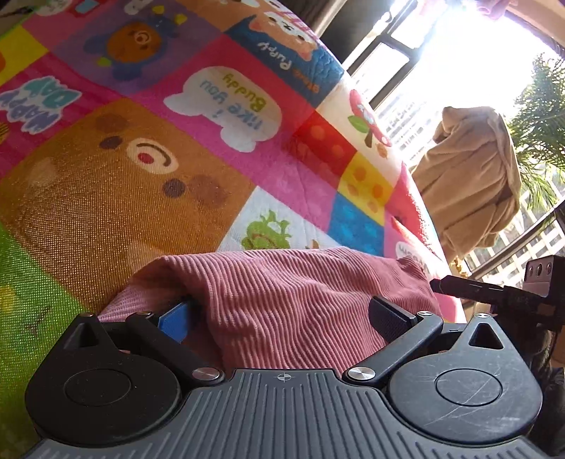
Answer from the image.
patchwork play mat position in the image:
x=117, y=197
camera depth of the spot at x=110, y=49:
244 mm
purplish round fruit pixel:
no purplish round fruit in this image
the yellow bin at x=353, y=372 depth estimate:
not in the image
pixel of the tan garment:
x=473, y=176
